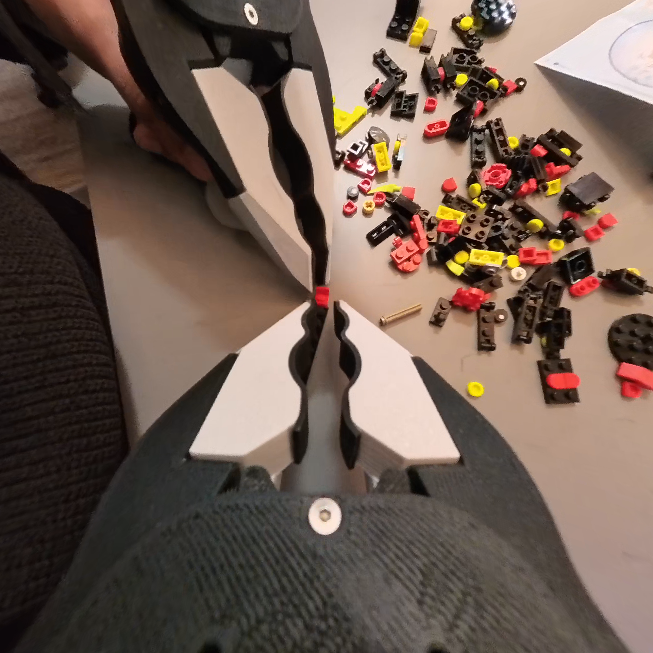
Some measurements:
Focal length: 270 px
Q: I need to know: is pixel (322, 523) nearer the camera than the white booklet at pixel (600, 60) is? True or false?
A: True
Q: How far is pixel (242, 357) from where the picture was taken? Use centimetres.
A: 9.3 cm
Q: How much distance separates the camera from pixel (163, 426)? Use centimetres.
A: 7.0 cm
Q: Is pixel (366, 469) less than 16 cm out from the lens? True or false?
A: True
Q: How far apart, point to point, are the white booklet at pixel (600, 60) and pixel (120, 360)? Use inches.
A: 14.1 in
